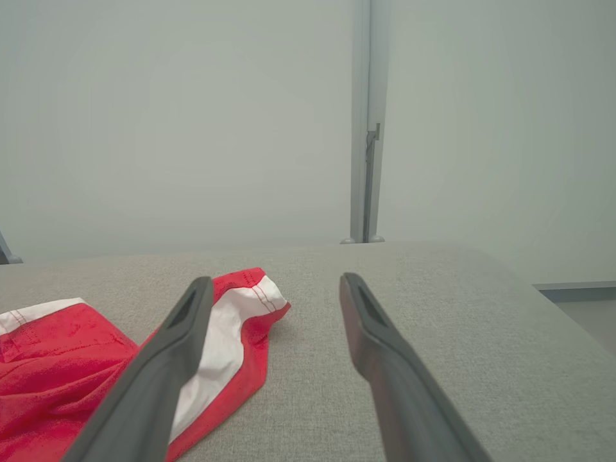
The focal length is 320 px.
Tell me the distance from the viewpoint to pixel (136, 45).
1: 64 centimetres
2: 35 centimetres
1
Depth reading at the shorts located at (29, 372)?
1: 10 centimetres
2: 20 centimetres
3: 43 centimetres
2
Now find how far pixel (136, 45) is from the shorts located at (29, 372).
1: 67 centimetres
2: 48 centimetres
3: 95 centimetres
1
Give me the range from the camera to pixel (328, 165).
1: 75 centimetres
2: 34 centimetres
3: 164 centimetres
1
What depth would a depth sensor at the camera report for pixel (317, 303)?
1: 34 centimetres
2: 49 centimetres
1
